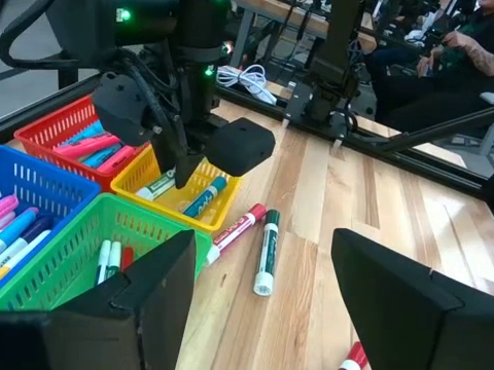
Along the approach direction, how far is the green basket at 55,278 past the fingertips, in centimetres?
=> 13.2 centimetres
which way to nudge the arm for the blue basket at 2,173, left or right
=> left
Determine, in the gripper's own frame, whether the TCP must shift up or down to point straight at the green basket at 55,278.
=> down
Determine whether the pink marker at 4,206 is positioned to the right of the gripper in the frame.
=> no
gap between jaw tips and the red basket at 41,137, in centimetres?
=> 35.7 centimetres
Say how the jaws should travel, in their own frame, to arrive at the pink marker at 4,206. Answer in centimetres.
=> 23.2 centimetres to the left; 6.8 centimetres down; 19.2 centimetres forward
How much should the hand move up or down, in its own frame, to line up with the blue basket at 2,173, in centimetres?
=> 4.2 centimetres down
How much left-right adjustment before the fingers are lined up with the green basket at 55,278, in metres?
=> 0.159 metres to the left
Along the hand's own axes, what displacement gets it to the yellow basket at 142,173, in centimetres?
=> 11.8 centimetres to the left; 5.7 centimetres down; 26.4 centimetres forward
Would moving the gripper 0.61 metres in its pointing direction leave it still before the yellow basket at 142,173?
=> no
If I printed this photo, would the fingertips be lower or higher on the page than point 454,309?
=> higher
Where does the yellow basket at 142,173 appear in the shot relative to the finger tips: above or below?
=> above
